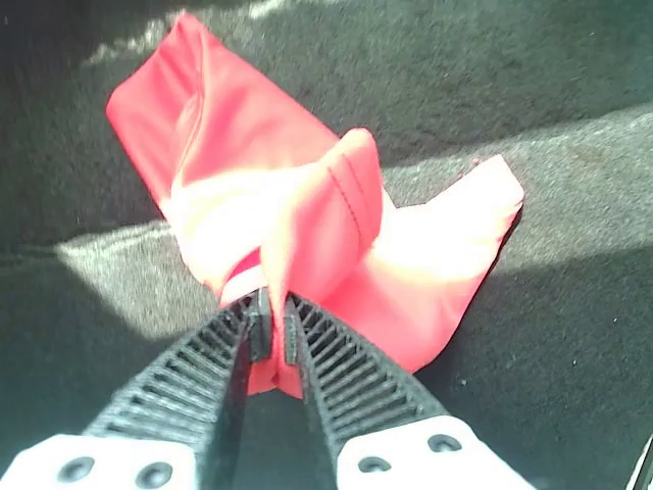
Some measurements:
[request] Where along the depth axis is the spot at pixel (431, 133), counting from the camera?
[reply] 28.8 centimeters
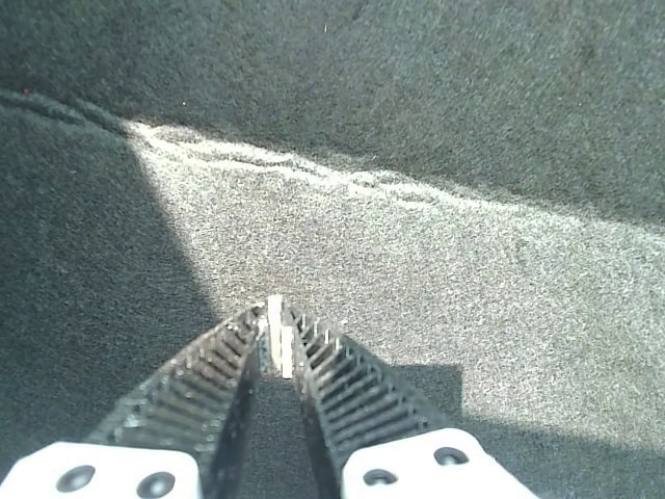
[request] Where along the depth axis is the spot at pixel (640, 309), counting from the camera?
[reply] 20.4 centimeters
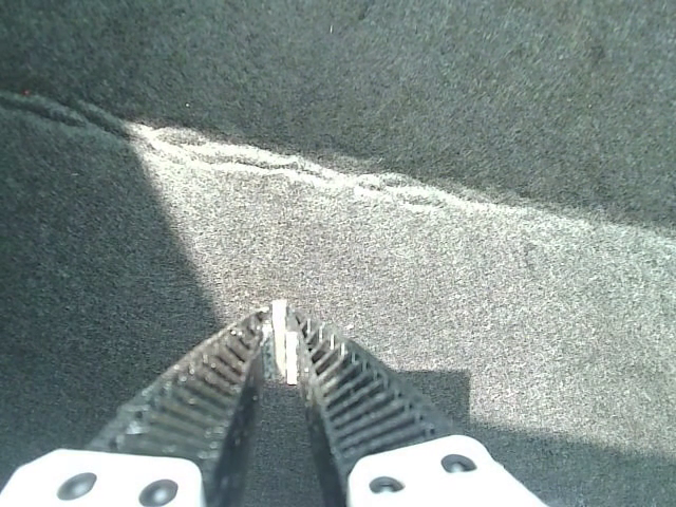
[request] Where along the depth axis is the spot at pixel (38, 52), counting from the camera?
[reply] 18.4 centimeters
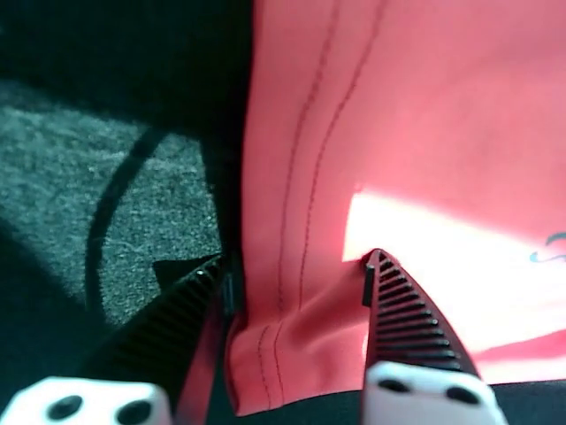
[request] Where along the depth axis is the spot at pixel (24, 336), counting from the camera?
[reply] 13.5 centimeters
